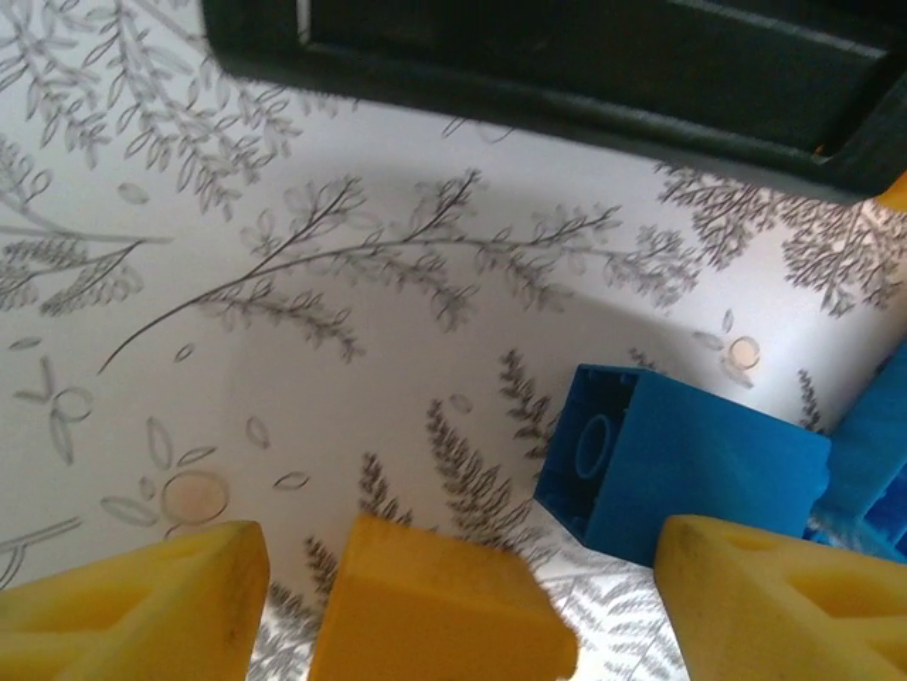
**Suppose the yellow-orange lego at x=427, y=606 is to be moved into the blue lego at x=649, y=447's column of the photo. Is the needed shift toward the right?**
yes

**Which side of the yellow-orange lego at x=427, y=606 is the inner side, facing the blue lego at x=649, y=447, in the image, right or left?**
right

